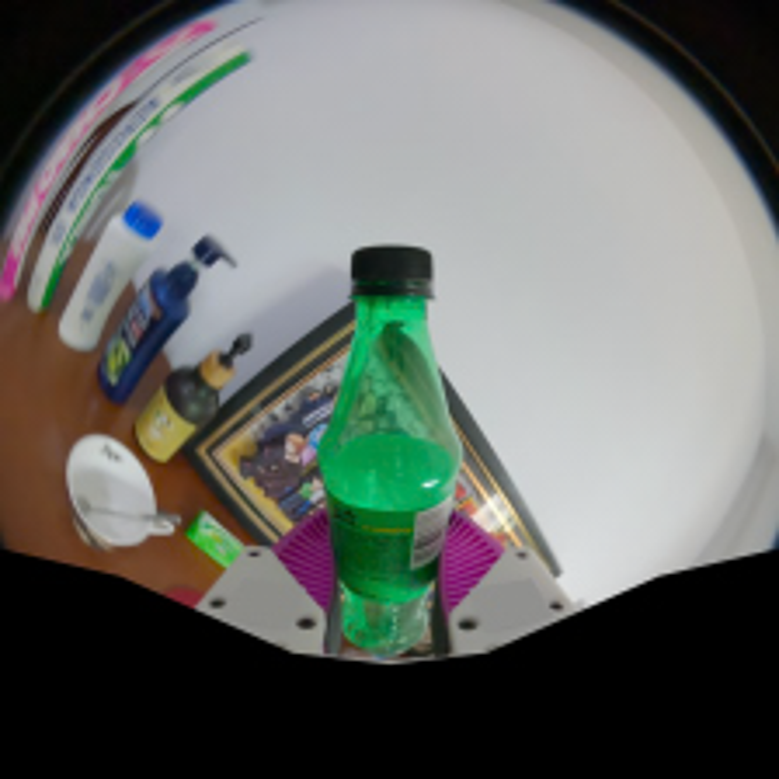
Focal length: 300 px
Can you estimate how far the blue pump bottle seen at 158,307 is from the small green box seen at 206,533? 0.264 meters.
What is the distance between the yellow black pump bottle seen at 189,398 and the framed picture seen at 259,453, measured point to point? 0.132 meters.
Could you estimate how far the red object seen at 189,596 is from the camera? 0.212 meters.
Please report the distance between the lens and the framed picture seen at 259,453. 0.371 meters.
